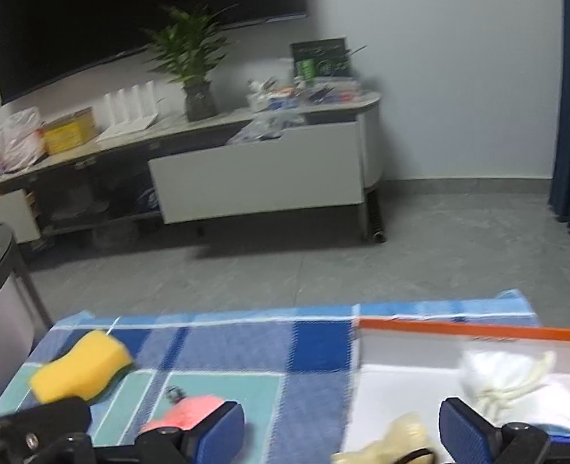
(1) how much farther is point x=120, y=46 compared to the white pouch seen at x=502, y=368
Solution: 3.8 feet.
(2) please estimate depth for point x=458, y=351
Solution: 1.0 feet.
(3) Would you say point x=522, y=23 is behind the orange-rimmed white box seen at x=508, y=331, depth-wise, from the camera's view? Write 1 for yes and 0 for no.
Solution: 1
